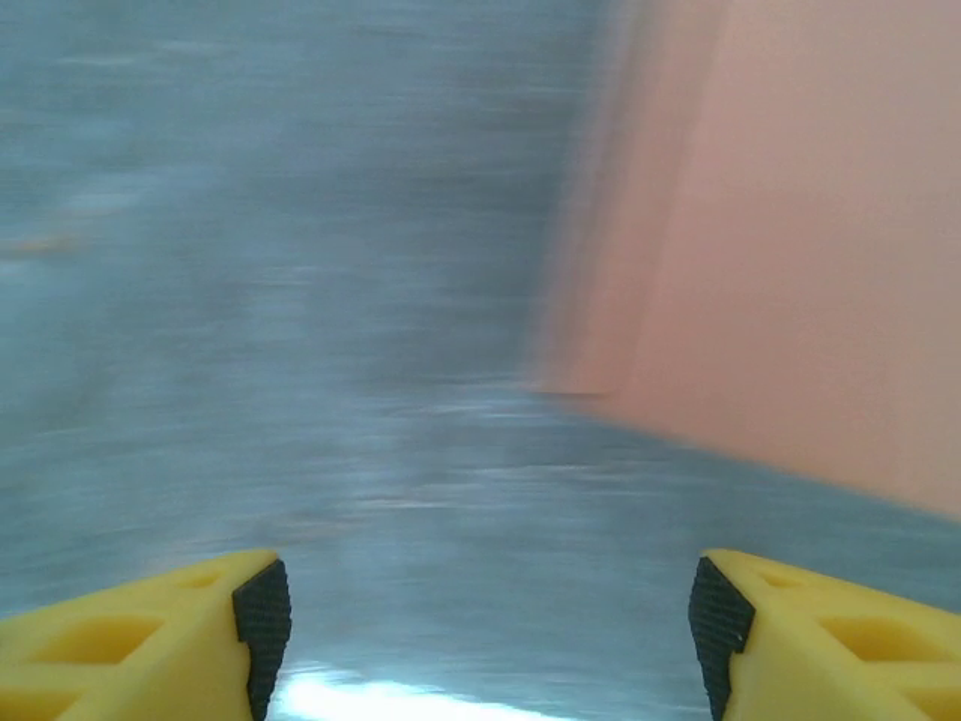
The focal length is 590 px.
**What does the arm have to do, in the gripper's frame, to bring its fingertips to the salmon-pink box at (781,226)? (in cm) A rough figure will do. Answer in JSON. Positive means left and up and forward.**
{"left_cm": -6, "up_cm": 4, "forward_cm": 5}

